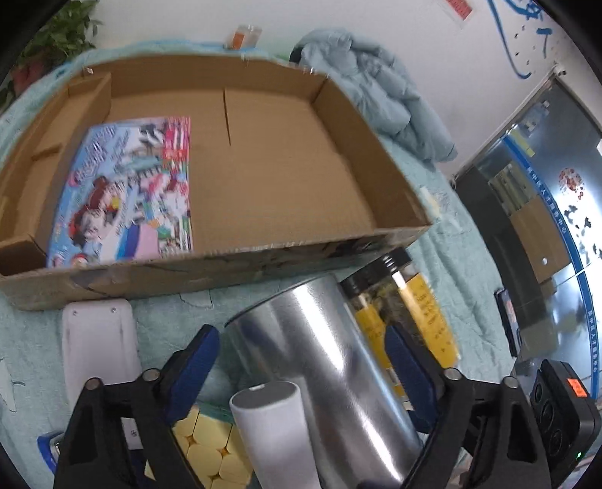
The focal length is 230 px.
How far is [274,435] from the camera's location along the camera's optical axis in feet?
0.268

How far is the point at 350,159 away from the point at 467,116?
5.810 ft

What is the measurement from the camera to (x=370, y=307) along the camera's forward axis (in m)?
0.159

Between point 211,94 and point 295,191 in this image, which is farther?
point 211,94

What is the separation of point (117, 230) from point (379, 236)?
0.708ft

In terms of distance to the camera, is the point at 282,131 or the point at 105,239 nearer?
the point at 105,239

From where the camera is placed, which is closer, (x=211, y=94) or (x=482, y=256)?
(x=211, y=94)

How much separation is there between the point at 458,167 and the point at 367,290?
2.563 metres

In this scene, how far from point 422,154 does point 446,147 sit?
0.076 meters

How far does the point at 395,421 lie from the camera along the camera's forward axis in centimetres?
9.8

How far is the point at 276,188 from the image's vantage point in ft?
0.865

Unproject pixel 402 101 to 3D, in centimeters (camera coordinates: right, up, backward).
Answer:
(24.9, 36.1, -46.2)

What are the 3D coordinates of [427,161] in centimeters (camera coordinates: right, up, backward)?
(35.8, 24.3, -56.7)

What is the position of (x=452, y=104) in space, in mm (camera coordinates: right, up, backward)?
(1039, 993, -1144)

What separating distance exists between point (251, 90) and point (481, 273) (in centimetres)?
60.2

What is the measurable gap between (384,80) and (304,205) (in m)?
0.437

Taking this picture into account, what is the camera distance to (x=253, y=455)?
0.260 ft

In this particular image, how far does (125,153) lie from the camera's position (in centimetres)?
16.9

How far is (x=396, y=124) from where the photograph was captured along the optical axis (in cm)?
47.9

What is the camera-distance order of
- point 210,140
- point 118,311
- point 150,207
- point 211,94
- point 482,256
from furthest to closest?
1. point 482,256
2. point 211,94
3. point 210,140
4. point 150,207
5. point 118,311

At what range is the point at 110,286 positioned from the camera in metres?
0.119

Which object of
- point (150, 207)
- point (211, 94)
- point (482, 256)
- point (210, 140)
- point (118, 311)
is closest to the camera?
point (118, 311)

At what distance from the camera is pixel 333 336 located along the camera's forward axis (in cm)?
11.8
